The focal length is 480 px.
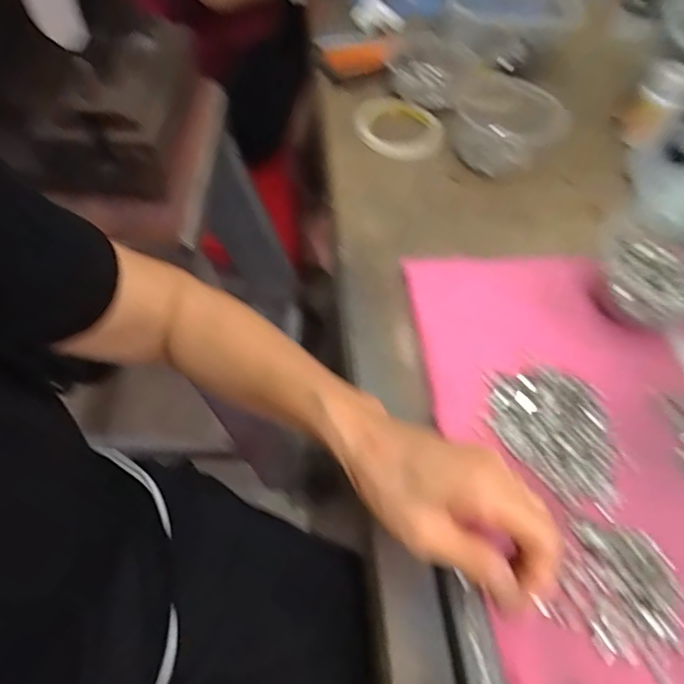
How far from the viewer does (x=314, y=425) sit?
29.3cm

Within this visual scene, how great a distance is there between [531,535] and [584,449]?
0.14m

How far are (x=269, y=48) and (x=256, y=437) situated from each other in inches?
25.05

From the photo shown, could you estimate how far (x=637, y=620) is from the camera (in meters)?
0.30

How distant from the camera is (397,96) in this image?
0.61 metres

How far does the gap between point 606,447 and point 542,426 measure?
0.05 m

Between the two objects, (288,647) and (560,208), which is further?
(560,208)

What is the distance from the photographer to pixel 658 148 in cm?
57.6

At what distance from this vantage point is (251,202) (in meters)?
0.85

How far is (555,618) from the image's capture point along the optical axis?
0.971 feet

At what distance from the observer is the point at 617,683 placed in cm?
27.8

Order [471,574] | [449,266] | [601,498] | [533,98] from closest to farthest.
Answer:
[471,574]
[601,498]
[449,266]
[533,98]

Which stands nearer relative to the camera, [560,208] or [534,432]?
[534,432]

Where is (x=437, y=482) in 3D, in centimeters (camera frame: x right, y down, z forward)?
(5.1, 7.5, 25.4)

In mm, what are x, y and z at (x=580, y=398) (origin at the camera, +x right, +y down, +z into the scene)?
(185, 44, 374)

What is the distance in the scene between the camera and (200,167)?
23.76 inches

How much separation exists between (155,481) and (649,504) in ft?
1.38

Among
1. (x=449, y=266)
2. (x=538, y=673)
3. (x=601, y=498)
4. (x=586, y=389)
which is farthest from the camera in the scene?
(x=449, y=266)

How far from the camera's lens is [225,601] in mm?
421

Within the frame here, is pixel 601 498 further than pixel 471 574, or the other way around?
pixel 601 498

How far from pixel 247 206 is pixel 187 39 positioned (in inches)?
10.95

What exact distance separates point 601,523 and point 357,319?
9.64 inches

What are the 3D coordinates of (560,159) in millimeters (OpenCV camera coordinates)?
(241, -202, 537)
